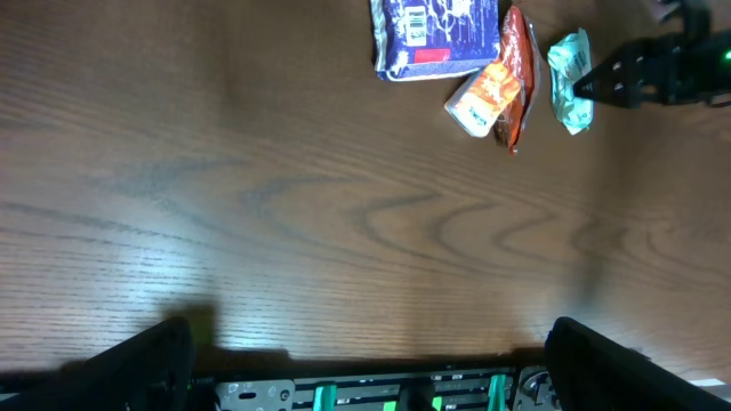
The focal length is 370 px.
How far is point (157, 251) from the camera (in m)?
0.323
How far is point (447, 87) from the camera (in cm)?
42.3
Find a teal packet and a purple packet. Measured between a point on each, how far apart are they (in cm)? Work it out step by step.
Teal packet: at (569, 57), depth ≈ 46.0 cm
Purple packet: at (438, 34), depth ≈ 34.7 cm
Gap across the image ≈ 18.8 cm
Depth gap = 46.0 − 34.7 = 11.3 cm
Total distance = √(gap across the image² + depth gap²) = √(18.8² + 11.3²) = 21.9 cm
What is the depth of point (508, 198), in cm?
48.1
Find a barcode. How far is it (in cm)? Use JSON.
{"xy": [417, 22], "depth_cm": 33.8}
